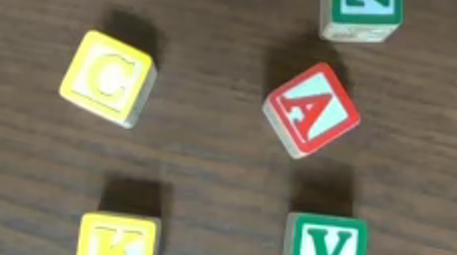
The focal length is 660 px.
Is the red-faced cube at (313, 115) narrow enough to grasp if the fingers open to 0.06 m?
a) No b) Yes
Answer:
b) Yes
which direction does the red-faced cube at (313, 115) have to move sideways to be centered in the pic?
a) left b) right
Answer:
a) left
